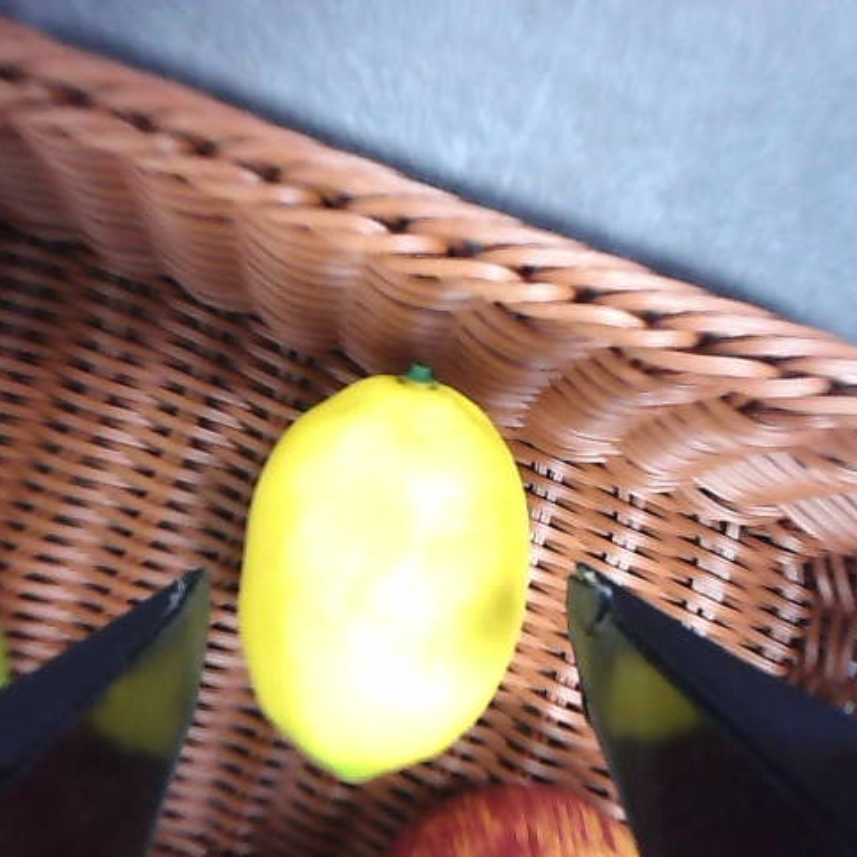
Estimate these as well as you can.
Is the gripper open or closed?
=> The gripper is open, with a clear gap between its two jaws.
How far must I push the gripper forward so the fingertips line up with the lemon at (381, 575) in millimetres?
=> About 8mm
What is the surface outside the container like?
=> It is a plain grey surface.
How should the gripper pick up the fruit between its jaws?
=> Close the jaws gently on both sides of its middle, then lift it straight up so it clears the rim.
